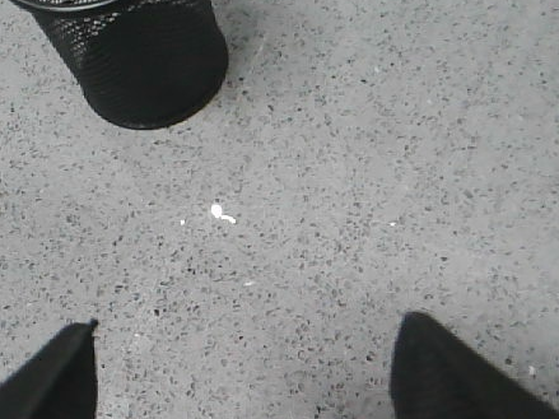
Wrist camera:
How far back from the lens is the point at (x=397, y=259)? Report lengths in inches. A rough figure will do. 11 in.
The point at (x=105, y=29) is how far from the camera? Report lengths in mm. 249 mm.
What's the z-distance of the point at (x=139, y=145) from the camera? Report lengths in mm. 320 mm.
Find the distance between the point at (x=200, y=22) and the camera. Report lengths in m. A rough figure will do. 0.29 m.
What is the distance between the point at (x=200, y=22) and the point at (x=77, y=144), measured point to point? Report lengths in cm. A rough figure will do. 9 cm.
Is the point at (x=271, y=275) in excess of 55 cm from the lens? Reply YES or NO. NO.
